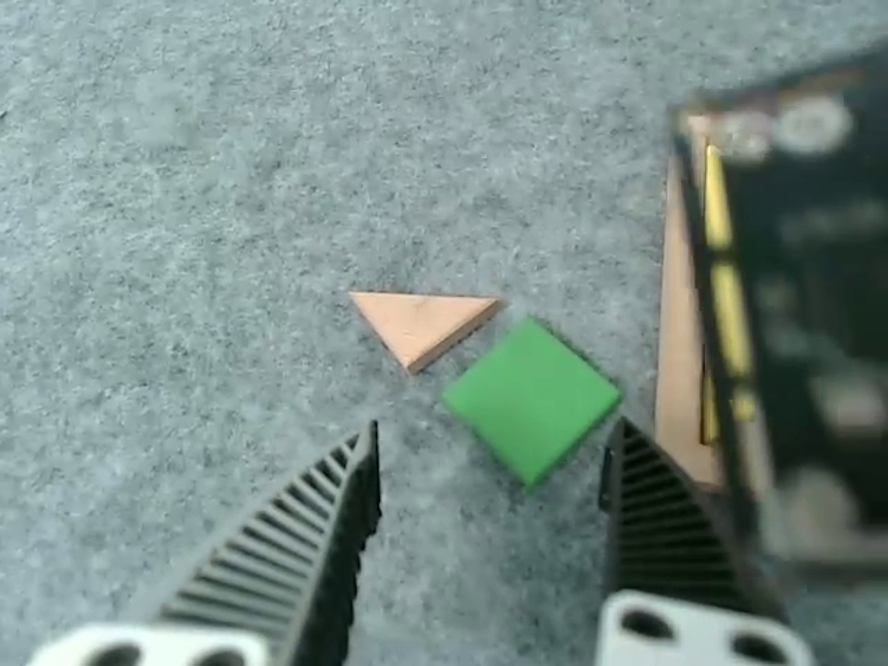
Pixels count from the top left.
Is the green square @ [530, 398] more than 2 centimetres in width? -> Yes
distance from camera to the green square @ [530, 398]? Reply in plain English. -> The depth is 16.5 centimetres.
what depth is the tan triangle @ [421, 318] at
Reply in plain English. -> 18.7 centimetres from the camera.
